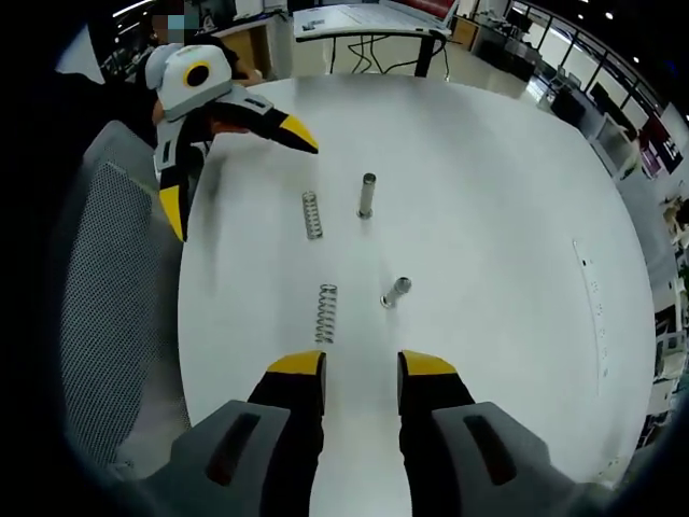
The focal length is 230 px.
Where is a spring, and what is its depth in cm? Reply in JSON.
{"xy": [328, 291], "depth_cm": 20.6}
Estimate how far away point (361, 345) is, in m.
0.188
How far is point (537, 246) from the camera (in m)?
0.238
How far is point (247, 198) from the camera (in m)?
0.243
